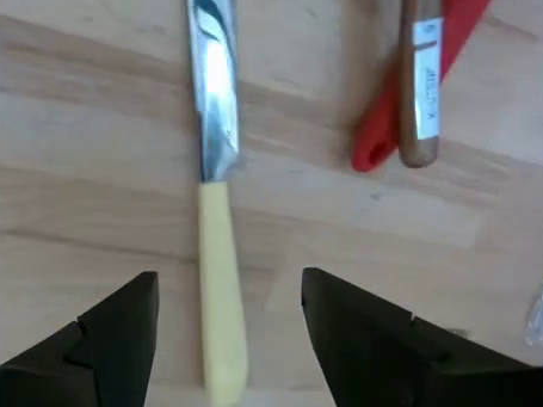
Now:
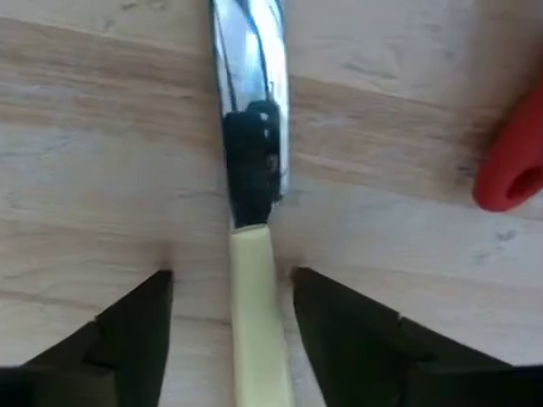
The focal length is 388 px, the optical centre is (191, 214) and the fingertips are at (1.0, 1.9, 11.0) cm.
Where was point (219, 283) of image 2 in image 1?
[187, 227]
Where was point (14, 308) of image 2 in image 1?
[34, 245]
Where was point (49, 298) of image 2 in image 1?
[63, 235]
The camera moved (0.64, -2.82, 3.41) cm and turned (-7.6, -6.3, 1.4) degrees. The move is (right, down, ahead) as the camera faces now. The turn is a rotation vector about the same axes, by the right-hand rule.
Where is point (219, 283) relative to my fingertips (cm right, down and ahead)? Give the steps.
Same point in image 1: (187, 227)
Lens distortion: small
Corrected for the turn = (187, 227) rotated by (7.6, 6.3, -1.4) degrees = (230, 175)
Parallax in y = 175 − 283 = -108 px
Pixels from centre = 175 − 214 = -39 px
Depth = (focal length × move down − pixels from centre × move ahead) / parallax = (388 × (-2.82) − (-39) × 3.41) / (-108) = (-1094.16 − (-132.99)) / (-108) = -961.17 / (-108) = 8.9 cm
Right of the camera = (x − centre x) × depth / focal length = (219 − 191) × 8.9 / 388 = 0.6 cm
Down from the camera = (y − centre y) × depth / focal length = (283 − 214) × 8.9 / 388 = 1.6 cm
Offset = (right, down, depth) − fingertips = (0.6, 1.6, 8.9) − (1.0, 1.9, 11.0) = (-0.4, -0.3, -2.1) cm
Is that point where the fingertips would close? maybe
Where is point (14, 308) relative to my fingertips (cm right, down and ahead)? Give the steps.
Same point in image 1: (34, 245)
Lens distortion: small
Corrected for the turn = (34, 245) rotated by (7.6, 6.3, -1.4) degrees = (82, 196)
Parallax in y = 196 − 308 = -112 px
Pixels from centre = 196 − 214 = -18 px
Depth = (focal length × move down − pixels from centre × move ahead) / parallax = (388 × (-2.82) − (-18) × 3.41) / (-112) = (-1094.16 − (-61.38)) / (-112) = -1032.78 / (-112) = 9.2 cm
Right of the camera = (x − centre x) × depth / focal length = (14 − 191) × 9.2 / 388 = -4.2 cm
Down from the camera = (y − centre y) × depth / focal length = (308 − 214) × 9.2 / 388 = 2.2 cm
Offset = (right, down, depth) − fingertips = (-4.2, 2.2, 9.2) − (1.0, 1.9, 11.0) = (-5.2, 0.3, -1.8) cm
Is that point where the fingertips would close? no
